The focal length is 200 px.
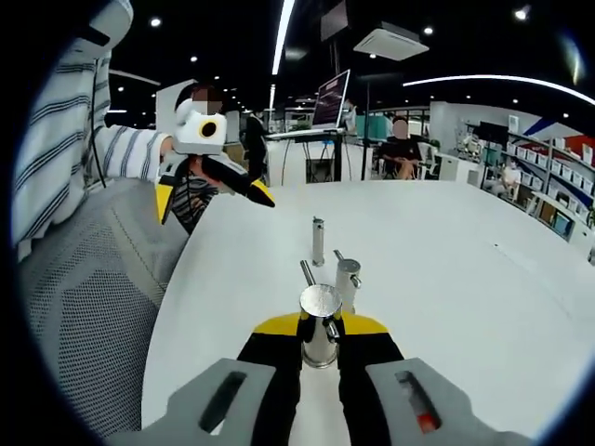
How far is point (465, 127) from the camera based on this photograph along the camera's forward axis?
140.38 inches

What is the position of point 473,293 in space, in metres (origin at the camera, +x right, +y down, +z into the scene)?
(0.219, 0.088, 0.185)

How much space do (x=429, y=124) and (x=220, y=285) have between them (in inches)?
248.03

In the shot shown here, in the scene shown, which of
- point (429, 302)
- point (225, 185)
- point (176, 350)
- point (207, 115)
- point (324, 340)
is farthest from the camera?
point (225, 185)

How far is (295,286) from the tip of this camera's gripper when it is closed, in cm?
10.2

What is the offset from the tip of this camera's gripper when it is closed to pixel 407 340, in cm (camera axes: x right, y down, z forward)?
(8.9, 4.6, 2.3)

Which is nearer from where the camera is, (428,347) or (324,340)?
(324,340)

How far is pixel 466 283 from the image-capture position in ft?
0.668

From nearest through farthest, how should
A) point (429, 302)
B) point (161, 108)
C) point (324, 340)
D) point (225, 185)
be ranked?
point (324, 340)
point (429, 302)
point (225, 185)
point (161, 108)

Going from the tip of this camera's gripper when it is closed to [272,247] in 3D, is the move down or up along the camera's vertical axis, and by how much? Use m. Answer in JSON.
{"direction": "up", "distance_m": 0.031}

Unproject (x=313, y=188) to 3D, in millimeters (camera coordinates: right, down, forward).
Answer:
(11, -118, 581)

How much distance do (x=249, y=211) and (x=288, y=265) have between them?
221 millimetres

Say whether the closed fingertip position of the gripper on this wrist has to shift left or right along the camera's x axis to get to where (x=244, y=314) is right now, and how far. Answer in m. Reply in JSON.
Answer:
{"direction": "left", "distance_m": 0.072}

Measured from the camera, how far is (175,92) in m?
2.406

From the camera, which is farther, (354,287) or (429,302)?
(429,302)

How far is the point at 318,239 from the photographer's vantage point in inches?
9.57

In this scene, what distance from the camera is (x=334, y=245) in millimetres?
304

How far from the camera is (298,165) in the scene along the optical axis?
77.03 inches

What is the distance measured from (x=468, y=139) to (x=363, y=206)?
4.805m

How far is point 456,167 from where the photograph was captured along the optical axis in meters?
2.474

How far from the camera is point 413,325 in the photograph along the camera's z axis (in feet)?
0.537

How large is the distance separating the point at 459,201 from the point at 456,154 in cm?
519.9

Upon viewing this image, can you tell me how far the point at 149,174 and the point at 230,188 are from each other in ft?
0.482

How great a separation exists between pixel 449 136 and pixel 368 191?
5600 millimetres

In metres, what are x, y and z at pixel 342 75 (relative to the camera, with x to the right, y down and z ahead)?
(0.122, -0.572, 0.572)

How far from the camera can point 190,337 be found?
148mm

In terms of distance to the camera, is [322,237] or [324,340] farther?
[322,237]
